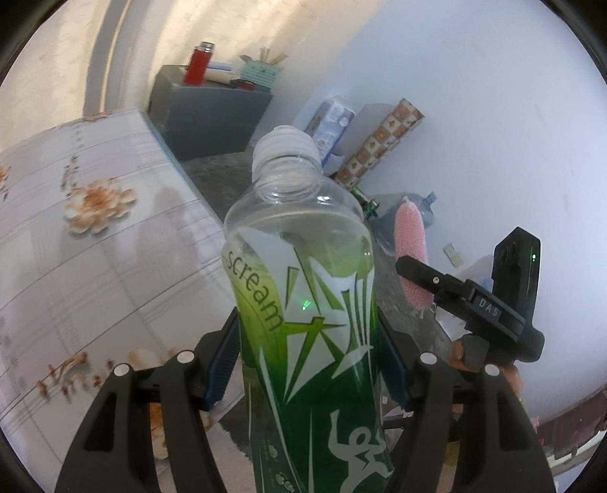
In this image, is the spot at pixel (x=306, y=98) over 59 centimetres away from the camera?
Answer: Yes
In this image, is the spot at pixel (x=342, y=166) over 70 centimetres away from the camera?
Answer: Yes
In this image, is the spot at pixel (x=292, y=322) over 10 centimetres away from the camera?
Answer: No
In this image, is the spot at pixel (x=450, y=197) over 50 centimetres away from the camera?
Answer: Yes
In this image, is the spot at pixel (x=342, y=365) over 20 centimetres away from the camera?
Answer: No
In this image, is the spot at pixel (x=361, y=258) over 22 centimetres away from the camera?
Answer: No
